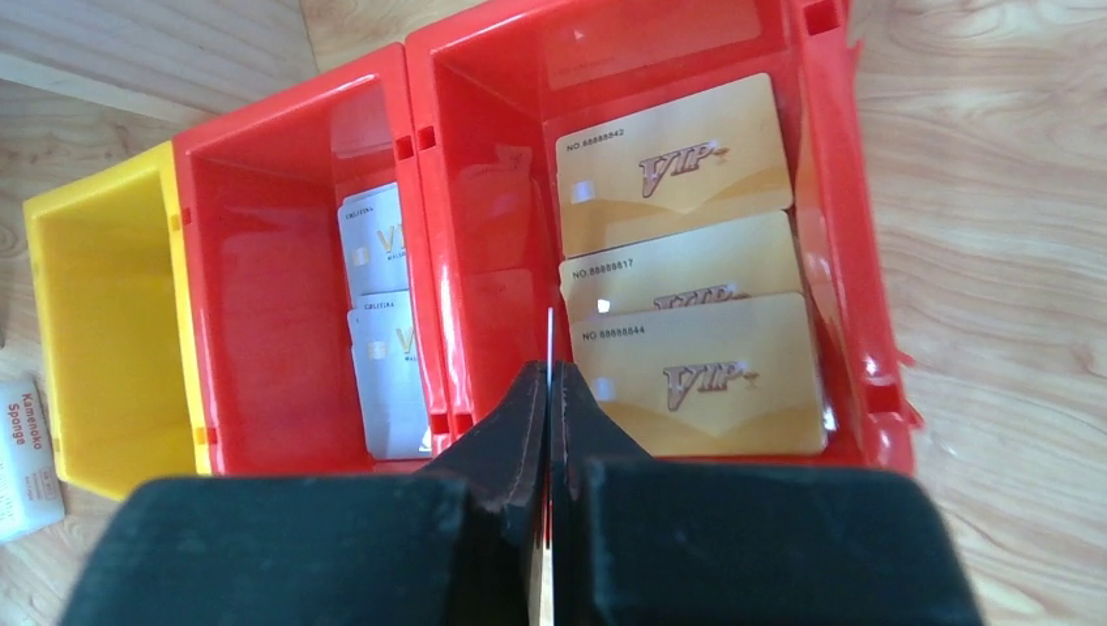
Q: Before I pick it up, is the VIP credit card at (670, 170) wider than 3 centimeters?
a) Yes
b) No
A: a
Q: Can u tell how long the VIP credit card at (670, 170) is
a) 4 centimeters
b) 1 centimeter
c) 2 centimeters
d) 9 centimeters
A: d
Q: Which sits closer to the camera, the VIP credit card at (670, 170) or the yellow bin at (105, 240), in this frame?
a) the VIP credit card
b) the yellow bin
A: a
